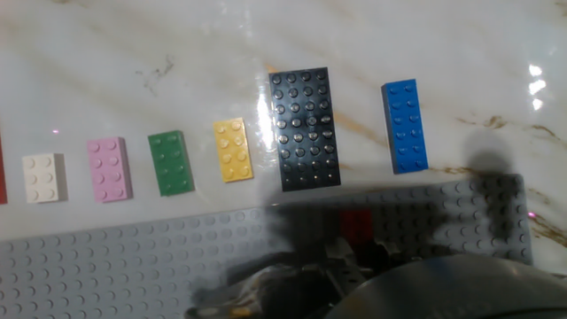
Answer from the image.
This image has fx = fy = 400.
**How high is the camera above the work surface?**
around 21.7 cm

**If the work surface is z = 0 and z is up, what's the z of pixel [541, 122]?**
around 0.0 cm

